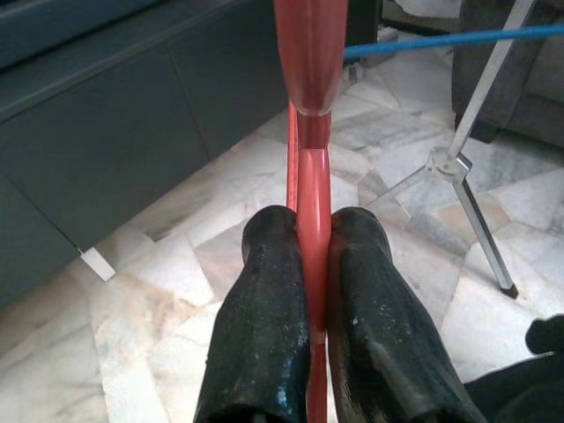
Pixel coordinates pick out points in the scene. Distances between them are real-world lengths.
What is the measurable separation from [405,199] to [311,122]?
99.5 centimetres

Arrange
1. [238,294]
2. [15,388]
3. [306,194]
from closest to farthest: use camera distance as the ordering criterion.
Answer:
1. [238,294]
2. [306,194]
3. [15,388]

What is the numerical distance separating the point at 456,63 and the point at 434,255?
559 millimetres

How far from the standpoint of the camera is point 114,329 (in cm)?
86.5

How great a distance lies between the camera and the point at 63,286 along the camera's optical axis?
3.154 feet

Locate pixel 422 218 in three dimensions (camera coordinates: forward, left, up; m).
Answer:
(0.961, -0.384, -0.014)

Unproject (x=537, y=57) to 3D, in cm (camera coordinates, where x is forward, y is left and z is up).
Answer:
(85.0, -61.9, 37.6)

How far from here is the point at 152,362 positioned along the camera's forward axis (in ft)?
2.626

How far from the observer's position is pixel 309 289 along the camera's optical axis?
0.083 m

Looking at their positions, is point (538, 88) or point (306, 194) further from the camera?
point (538, 88)

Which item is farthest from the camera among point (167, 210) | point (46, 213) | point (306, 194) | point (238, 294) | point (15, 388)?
point (167, 210)

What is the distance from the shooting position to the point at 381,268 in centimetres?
6.7

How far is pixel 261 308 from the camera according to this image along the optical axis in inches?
2.36

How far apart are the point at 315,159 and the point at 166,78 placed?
72.6 centimetres

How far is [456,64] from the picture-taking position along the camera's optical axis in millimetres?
1007

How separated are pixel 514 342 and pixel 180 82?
0.890 m

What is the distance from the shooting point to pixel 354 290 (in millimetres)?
64

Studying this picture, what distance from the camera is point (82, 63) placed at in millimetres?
611

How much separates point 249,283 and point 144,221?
1095 millimetres

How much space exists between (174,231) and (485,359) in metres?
0.838

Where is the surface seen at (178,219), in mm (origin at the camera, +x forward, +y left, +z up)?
(1070, 313, -21)

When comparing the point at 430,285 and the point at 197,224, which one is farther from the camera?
the point at 197,224

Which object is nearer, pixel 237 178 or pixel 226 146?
pixel 226 146
